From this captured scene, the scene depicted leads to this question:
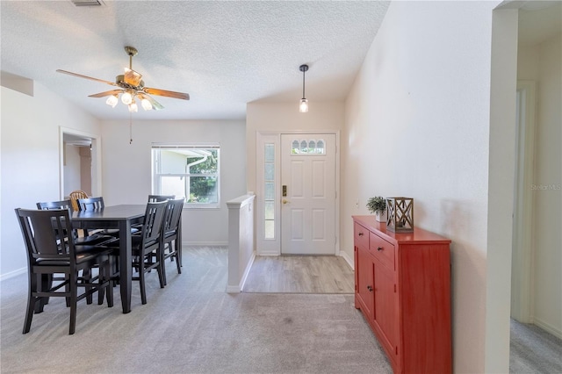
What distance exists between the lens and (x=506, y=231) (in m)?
1.11

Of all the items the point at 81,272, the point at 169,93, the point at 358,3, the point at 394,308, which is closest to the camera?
the point at 394,308

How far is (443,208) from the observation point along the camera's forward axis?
56.2 inches

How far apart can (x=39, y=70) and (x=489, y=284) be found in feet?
16.5

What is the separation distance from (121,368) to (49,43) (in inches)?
131

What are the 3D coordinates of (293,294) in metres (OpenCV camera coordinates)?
(0.14, 1.16, 2.46)

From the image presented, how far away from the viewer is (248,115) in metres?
3.84

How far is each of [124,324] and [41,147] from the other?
3174 mm

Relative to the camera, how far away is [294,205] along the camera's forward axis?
386cm

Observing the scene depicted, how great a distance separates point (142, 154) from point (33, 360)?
3.64 metres

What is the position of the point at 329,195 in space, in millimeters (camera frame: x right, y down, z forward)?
(818, 140, 3844)

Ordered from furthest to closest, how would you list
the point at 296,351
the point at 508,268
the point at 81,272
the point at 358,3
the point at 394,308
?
1. the point at 81,272
2. the point at 358,3
3. the point at 296,351
4. the point at 394,308
5. the point at 508,268

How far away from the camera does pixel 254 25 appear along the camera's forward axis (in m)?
2.28

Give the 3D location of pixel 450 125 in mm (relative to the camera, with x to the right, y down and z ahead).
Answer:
(999, -366, 1353)

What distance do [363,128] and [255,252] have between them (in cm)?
253

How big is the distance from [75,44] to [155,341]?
10.4 feet

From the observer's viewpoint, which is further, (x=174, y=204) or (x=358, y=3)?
(x=174, y=204)

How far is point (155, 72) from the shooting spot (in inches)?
119

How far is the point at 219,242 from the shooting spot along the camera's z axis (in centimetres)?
451

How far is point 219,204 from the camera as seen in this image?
4.55 metres

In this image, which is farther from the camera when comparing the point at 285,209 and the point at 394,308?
the point at 285,209

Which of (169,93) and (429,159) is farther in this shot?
(169,93)

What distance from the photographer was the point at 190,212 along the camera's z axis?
4.53 metres
